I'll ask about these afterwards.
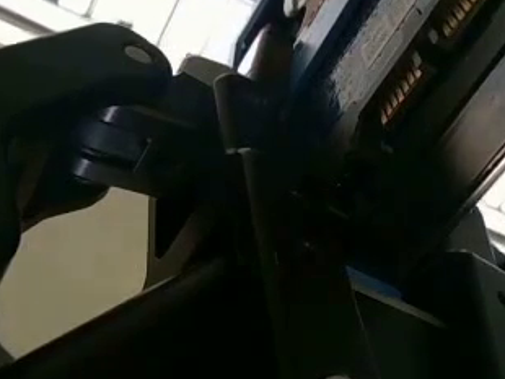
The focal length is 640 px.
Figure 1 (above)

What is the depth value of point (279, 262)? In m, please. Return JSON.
{"result_m": 0.078}
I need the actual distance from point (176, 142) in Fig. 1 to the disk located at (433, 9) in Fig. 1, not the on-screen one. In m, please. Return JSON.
{"result_m": 0.045}
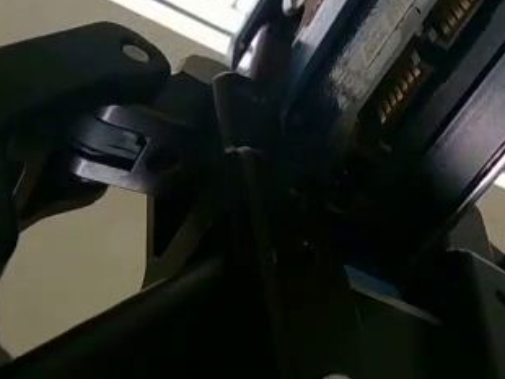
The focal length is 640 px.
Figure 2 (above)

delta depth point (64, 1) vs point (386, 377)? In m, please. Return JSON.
{"result_m": 1.200}
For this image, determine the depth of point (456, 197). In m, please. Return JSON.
{"result_m": 0.098}
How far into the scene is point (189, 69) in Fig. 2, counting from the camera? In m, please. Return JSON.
{"result_m": 0.121}
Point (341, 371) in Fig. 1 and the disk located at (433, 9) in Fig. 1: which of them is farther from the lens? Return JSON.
{"result": "disk located at (433, 9) in Fig. 1"}
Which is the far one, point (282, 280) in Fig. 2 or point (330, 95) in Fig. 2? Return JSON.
{"result": "point (330, 95) in Fig. 2"}
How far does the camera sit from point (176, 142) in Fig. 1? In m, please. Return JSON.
{"result_m": 0.104}
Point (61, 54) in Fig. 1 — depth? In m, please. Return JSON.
{"result_m": 0.096}
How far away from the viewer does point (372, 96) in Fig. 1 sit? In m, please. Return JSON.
{"result_m": 0.102}
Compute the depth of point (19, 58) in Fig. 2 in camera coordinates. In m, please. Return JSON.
{"result_m": 0.091}
